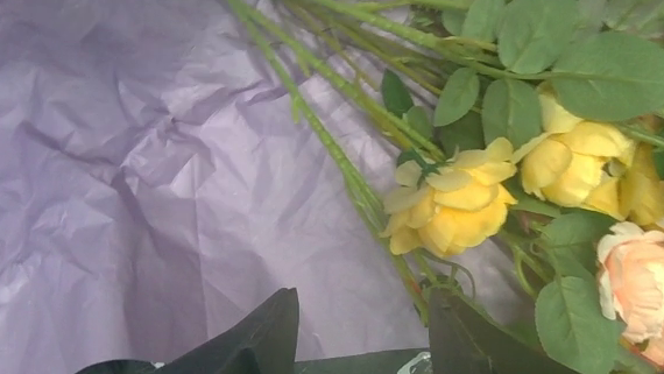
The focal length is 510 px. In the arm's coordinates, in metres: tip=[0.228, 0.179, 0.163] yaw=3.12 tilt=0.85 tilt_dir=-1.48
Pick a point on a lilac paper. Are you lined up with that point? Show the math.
Lilac paper: at (108, 191)
Going straight down, the gripper lands at: (382, 254)
Error right in the picture ≈ -0.141 m
Error up in the picture ≈ 0.035 m
Picture right, in the arm's axes = (cos(yaw), sin(yaw)) = (cos(3.12), sin(3.12)) = (-1.000, 0.022)
Picture up, in the arm's axes = (-sin(yaw), cos(yaw)) = (-0.022, -1.000)
Move = error right × picture right + error up × picture up = -0.141 × (-1.000, 0.022) + 0.035 × (-0.022, -1.000) = (0.140, -0.038) m
New position = tip + move = (0.228, 0.179) + (0.140, -0.038) = (0.368, 0.141) m
Length of the move = √(0.140² + (-0.038)²) = 0.145 m
Lined up (within 0.02 m)? 0.145 ≥ 0.02, so no
